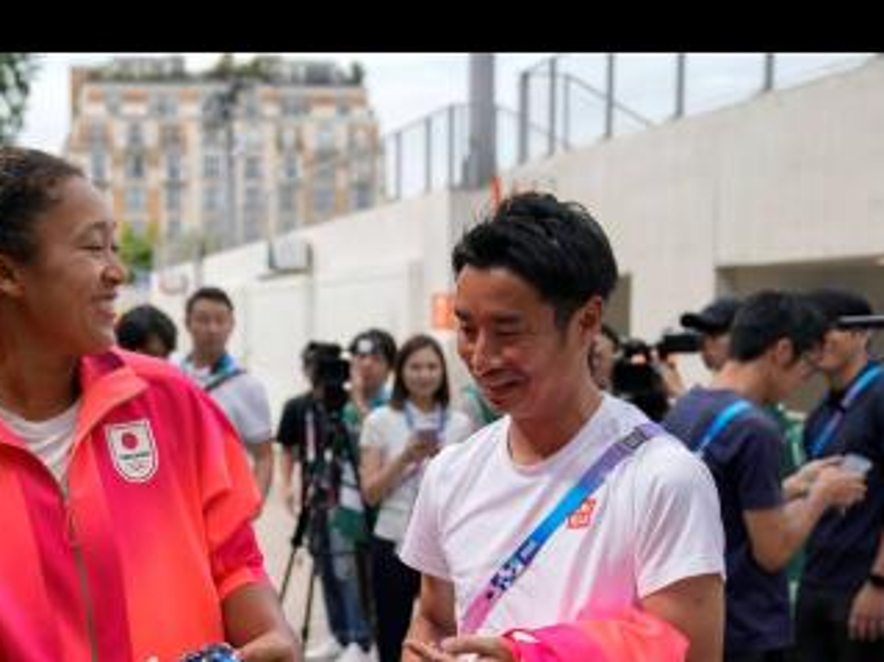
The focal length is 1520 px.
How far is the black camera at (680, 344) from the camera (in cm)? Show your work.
Endpoints: (654, 346), (700, 340)
Actual size ≈ 19.0 cm
Size in pixels = sqrt((700 - 654)^2 + (346 - 340)^2) = 46 px
Distance from the camera = focal length * actual size / size in pixels = 1520 * 19.0 / 46 = 627.8 cm
